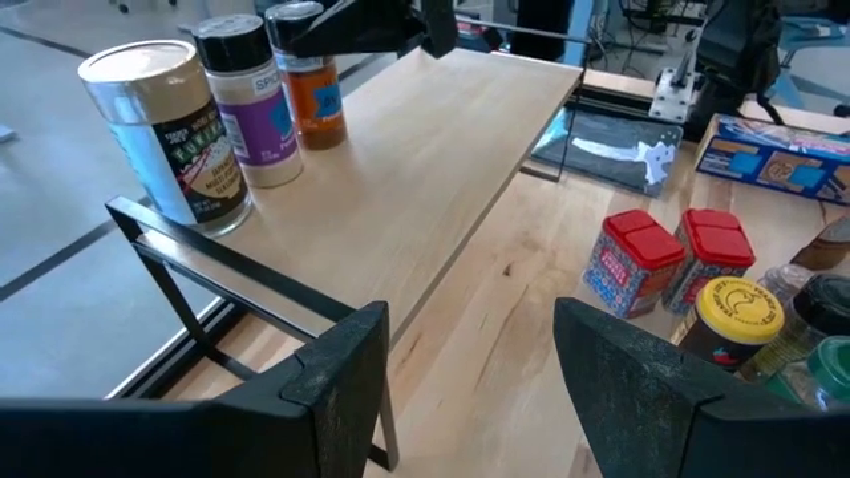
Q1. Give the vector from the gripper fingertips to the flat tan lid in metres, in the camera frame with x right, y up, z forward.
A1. [-0.155, 0.100, 0.106]

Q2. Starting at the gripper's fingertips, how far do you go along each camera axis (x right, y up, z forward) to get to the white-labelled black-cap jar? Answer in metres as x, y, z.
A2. [-0.128, 0.114, 0.171]

